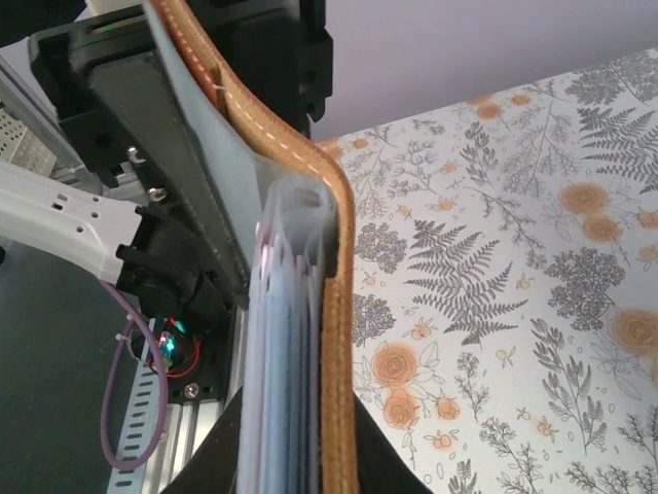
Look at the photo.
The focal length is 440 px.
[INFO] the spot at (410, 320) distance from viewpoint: 42.9 centimeters
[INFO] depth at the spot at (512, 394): 36.4 centimeters
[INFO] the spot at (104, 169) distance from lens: 16.9 centimeters
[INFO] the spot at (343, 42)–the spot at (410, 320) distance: 36.4 centimeters
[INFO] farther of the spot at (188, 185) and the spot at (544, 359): the spot at (544, 359)
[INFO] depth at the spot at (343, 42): 56.8 centimeters
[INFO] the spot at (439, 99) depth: 63.2 centimeters
